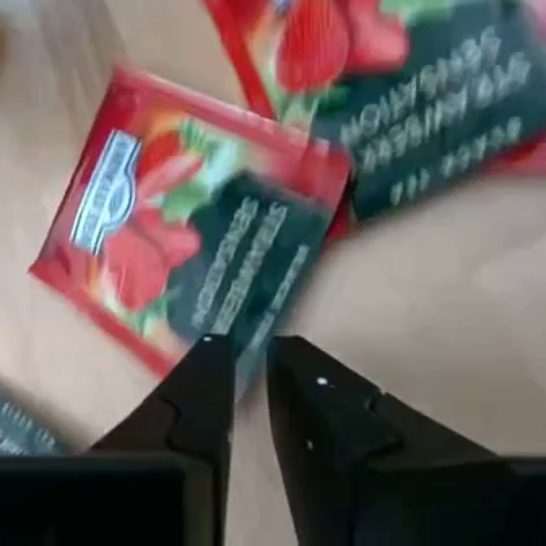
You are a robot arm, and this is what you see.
how much further forward from the gripper tips to the red sachet at (195, 228)
Answer:
Close to 1.2 inches.
how far up or down should you move the gripper, in its own frame, to line up on the red sachet at (195, 228)?
Answer:
Just 0.6 inches up.
Identify whether the red sachet at (195, 228) is left or right of the gripper in the image.
Answer:
Left, I think.
